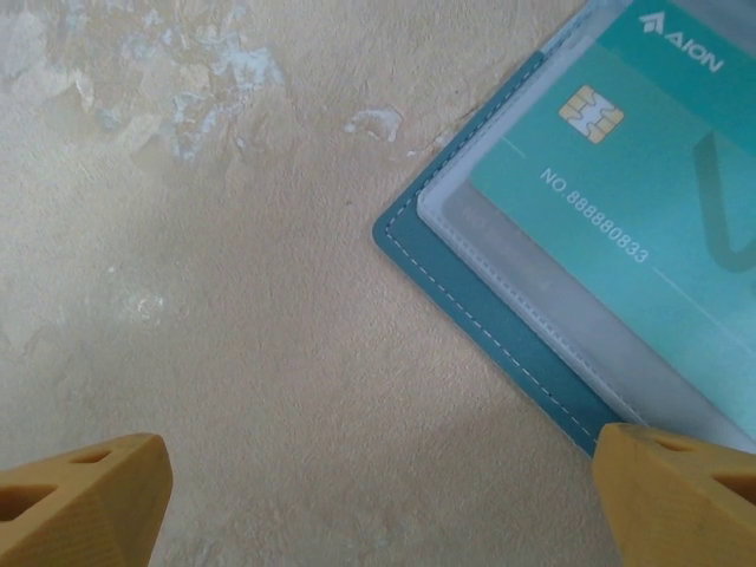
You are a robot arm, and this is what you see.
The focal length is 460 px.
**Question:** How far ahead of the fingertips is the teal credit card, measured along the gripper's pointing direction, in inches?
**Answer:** 1.1 in

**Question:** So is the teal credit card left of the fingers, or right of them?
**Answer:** right

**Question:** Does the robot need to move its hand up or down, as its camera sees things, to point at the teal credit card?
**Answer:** up

